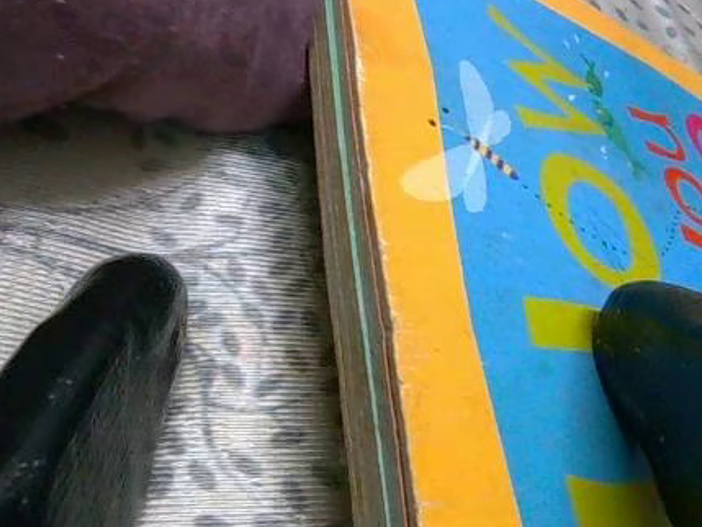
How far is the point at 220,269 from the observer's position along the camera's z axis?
11.2cm

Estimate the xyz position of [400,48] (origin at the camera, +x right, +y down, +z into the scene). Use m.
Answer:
(0.008, -0.037, 0.113)

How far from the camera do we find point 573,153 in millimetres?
132

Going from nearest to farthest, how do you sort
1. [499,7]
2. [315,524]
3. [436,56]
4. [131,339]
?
1. [131,339]
2. [315,524]
3. [436,56]
4. [499,7]

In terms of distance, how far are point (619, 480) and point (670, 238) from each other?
62 mm

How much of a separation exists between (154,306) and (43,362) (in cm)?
2.1

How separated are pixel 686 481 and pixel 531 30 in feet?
0.346

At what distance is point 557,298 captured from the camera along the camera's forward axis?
4.20 inches

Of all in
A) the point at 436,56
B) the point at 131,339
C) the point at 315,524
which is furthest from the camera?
the point at 436,56

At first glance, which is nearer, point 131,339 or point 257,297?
point 131,339

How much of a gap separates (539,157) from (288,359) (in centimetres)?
5.9

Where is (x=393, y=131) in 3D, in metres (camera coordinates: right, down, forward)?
(0.007, -0.020, 0.102)

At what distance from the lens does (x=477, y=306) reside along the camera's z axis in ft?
0.312

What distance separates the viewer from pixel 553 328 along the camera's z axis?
4.04 inches

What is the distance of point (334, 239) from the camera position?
0.099 m

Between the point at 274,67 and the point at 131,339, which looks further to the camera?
the point at 274,67

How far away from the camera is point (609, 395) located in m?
0.102

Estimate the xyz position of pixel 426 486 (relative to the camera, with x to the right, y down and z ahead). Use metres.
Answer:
(0.009, 0.026, 0.076)

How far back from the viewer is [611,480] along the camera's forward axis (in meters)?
0.094

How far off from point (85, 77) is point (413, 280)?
51mm

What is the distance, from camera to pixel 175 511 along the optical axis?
0.299ft

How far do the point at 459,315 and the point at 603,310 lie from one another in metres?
0.027

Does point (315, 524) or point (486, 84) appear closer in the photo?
point (315, 524)
